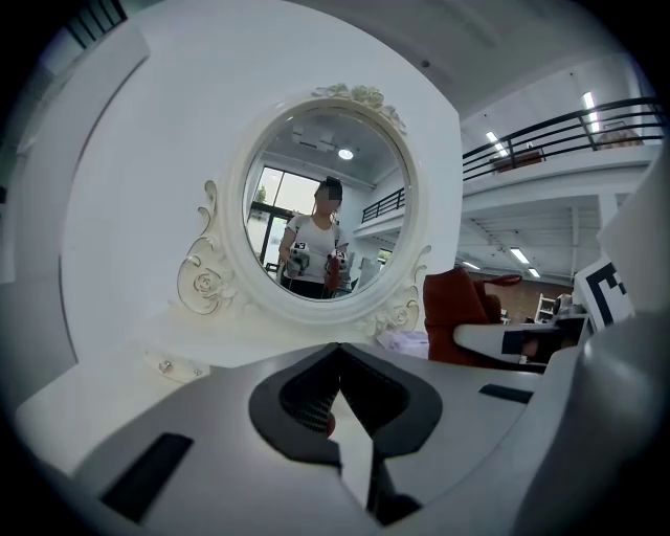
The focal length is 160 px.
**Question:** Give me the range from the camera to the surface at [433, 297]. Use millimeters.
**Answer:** Roughly 157 millimetres from the viewpoint.

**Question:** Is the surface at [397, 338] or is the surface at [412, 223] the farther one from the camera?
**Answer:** It would be the surface at [412, 223].

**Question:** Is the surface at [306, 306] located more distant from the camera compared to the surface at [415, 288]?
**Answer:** no

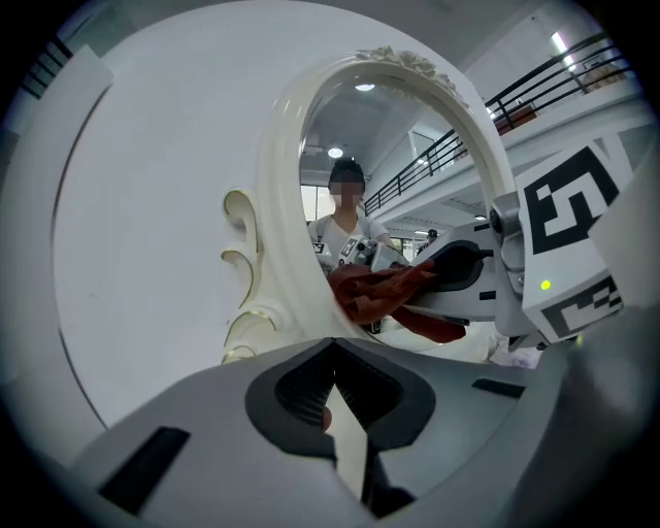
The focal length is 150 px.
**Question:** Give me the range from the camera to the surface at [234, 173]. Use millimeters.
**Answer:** Roughly 145 millimetres from the viewpoint.

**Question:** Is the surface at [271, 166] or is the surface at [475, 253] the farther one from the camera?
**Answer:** It would be the surface at [271, 166].

